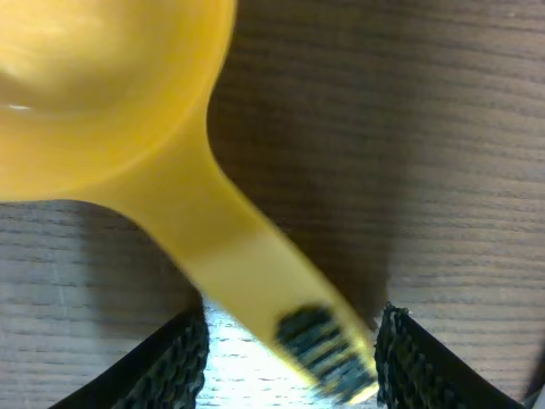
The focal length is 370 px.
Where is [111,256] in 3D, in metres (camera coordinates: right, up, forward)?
(-0.038, -0.012, 0.089)

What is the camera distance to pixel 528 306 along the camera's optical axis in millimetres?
107

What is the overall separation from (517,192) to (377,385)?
0.066m

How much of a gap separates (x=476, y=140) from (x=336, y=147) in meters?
0.036

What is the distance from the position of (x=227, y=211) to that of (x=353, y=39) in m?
0.048

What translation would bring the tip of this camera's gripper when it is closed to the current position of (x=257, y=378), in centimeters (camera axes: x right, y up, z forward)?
(-0.9, -1.5, 0.9)

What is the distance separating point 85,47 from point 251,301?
66 mm

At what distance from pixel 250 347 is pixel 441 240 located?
0.195ft

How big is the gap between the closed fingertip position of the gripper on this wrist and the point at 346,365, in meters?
0.020

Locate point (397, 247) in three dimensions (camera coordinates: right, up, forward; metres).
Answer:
(0.033, -0.011, 0.097)

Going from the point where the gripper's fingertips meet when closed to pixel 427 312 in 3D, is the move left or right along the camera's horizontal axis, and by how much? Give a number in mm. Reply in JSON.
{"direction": "right", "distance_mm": 40}

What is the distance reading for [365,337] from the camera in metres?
0.101

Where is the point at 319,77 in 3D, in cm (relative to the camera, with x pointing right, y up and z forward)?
(1.1, 2.9, 8.3)

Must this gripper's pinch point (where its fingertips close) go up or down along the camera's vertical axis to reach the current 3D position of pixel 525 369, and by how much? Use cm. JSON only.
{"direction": "down", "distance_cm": 2.0}

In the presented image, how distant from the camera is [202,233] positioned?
8.7 centimetres

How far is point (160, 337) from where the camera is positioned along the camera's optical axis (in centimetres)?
7.9

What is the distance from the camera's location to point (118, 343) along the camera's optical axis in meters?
0.096

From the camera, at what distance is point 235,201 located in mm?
85

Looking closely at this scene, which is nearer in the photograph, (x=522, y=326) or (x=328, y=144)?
(x=328, y=144)

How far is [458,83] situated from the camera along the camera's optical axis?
8.6 centimetres

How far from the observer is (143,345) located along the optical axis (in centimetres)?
7.5

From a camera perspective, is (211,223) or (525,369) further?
(525,369)

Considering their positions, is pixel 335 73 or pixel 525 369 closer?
pixel 335 73

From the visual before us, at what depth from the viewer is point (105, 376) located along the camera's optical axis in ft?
0.209

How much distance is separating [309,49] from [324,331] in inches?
2.73
